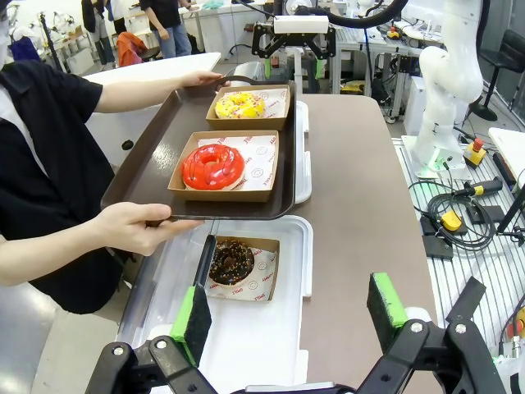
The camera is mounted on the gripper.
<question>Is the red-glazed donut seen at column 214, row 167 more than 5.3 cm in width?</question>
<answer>yes</answer>
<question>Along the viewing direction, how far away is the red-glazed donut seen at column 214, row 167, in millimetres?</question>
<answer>The camera sees the red-glazed donut seen at column 214, row 167 at a depth of 415 mm.</answer>
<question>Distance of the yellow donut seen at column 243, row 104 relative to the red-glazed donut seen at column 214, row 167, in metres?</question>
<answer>The segment joining the red-glazed donut seen at column 214, row 167 and the yellow donut seen at column 243, row 104 has a length of 0.171 m.</answer>
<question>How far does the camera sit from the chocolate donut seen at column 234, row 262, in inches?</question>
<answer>The camera is separated from the chocolate donut seen at column 234, row 262 by 21.5 in.</answer>
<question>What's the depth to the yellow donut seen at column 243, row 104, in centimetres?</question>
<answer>Measured from the camera, the yellow donut seen at column 243, row 104 is 52.2 cm away.</answer>
